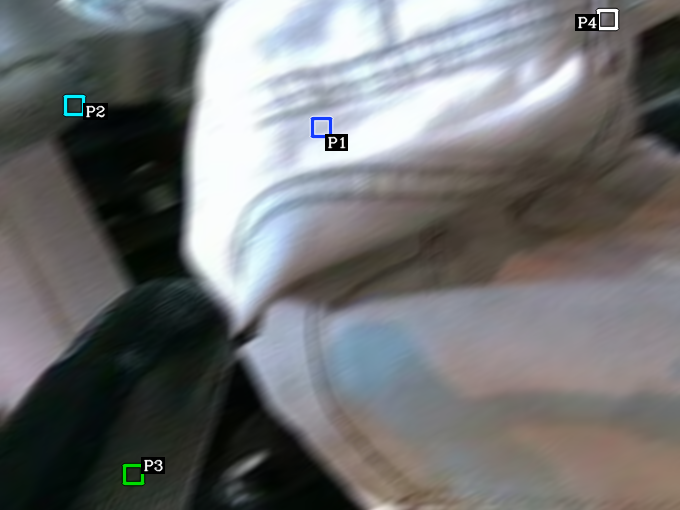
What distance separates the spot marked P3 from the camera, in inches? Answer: 2.9 in.
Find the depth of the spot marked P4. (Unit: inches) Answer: 6.9 in.
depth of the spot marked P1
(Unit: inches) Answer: 6.6 in.
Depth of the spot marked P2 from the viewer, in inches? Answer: 9.3 in.
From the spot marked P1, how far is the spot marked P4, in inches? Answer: 2.8 in.
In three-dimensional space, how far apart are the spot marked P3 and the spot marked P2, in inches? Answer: 7.3 in.
